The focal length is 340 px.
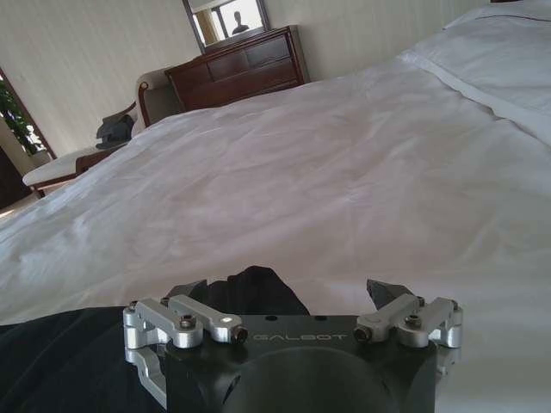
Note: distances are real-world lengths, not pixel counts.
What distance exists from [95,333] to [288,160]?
1.315ft

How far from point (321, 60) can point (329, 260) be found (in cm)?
319.3

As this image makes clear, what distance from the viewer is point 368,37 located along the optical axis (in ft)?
9.803

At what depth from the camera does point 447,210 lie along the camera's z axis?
1.082 ft

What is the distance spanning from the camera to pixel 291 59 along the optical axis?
2.738 meters

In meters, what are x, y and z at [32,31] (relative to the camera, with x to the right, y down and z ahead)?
(-2.494, -1.859, 3.494)

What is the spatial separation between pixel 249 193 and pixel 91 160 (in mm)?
1582

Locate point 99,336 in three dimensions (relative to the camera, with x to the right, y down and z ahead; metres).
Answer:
(-0.144, 0.107, 0.280)

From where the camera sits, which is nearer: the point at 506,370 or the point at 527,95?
the point at 506,370

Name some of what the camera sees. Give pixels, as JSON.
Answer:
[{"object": "black cloth", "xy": [259, 285]}]

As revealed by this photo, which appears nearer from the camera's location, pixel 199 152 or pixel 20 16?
pixel 199 152

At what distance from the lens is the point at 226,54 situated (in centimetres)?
280.5

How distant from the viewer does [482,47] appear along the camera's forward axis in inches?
24.70

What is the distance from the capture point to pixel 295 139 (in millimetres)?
666

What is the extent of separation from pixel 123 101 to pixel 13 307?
3743 mm

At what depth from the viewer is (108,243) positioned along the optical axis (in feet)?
1.707

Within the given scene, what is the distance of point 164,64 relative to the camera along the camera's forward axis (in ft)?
11.225

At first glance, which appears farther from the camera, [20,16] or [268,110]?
[20,16]
